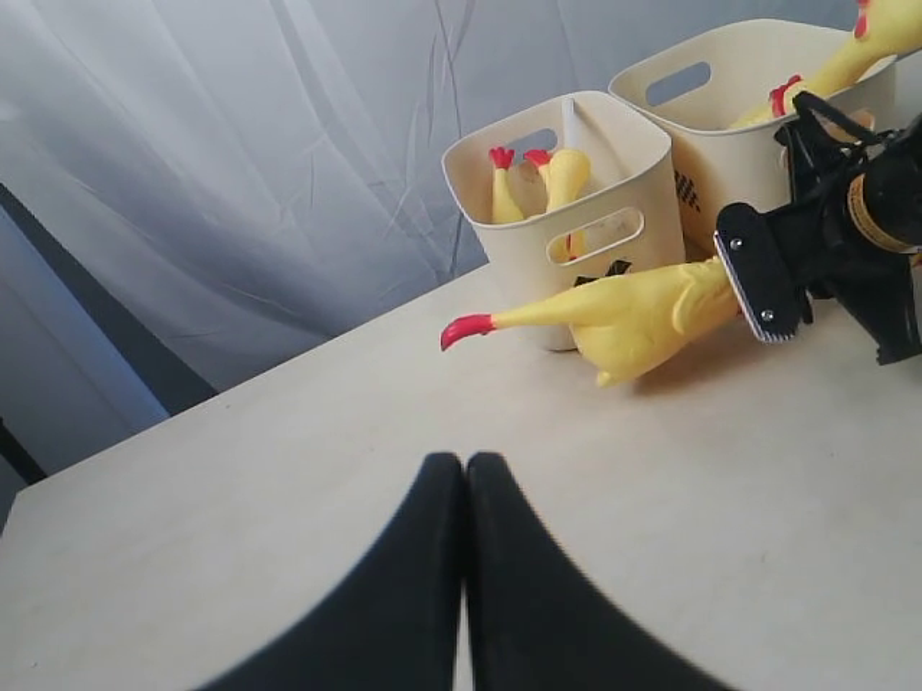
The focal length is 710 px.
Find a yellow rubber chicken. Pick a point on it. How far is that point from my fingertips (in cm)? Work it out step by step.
Where the fingertips would meet: at (469, 501), depth ≈ 12.0 cm
Yellow rubber chicken: at (631, 320), depth ≈ 52.3 cm
Ahead = object depth − fingertip depth = 52.3 − 12.0 = 40.3 cm
Right of the fingertips ≈ 12.5 cm
Down from the fingertips ≈ -2.6 cm
Straight-line distance = √(ahead² + right² + down²) = √(40.3² + 12.5² + (-2.6)²) = 42.3 cm
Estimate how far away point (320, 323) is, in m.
1.041
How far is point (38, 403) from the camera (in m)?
1.099
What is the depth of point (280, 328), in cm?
105.1
